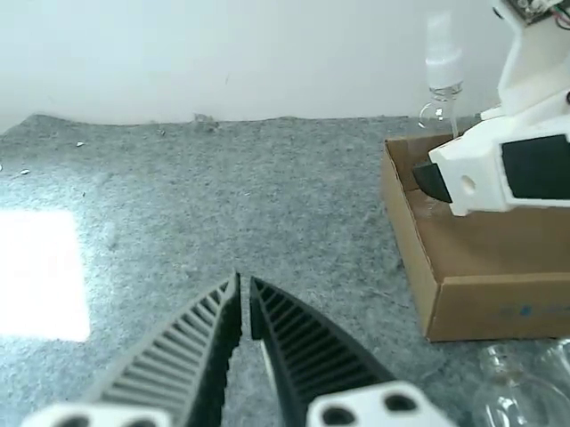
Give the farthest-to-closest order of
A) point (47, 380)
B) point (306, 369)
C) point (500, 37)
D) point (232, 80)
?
point (232, 80)
point (500, 37)
point (47, 380)
point (306, 369)

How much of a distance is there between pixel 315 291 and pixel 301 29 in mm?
342

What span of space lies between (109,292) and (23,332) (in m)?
0.065

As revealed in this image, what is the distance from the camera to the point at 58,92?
610 mm

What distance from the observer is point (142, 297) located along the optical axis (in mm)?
314

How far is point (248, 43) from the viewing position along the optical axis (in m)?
0.513

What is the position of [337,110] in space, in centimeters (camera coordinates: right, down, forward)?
(7.4, -14.7, 56.0)

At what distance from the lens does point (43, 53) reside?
0.569 meters

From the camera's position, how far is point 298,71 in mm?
529

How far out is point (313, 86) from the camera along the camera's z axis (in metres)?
0.541

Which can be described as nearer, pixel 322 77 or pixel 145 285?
pixel 145 285

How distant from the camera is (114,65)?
0.572m

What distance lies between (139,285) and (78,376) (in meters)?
0.079

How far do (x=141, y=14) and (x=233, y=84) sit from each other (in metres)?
0.142

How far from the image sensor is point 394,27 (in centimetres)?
46.9

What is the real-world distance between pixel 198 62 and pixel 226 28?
0.066 meters

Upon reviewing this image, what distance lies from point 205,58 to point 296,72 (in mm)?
124

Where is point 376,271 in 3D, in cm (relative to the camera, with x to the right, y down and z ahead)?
(6.9, 4.2, 30.1)

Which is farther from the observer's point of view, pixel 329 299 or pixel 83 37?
pixel 83 37

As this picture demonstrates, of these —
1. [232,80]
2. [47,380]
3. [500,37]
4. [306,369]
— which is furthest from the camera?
[232,80]

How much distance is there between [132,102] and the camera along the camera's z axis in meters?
0.610

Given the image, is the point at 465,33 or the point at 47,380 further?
the point at 465,33

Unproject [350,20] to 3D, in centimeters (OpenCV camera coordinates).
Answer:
(7.7, -22.8, 47.1)
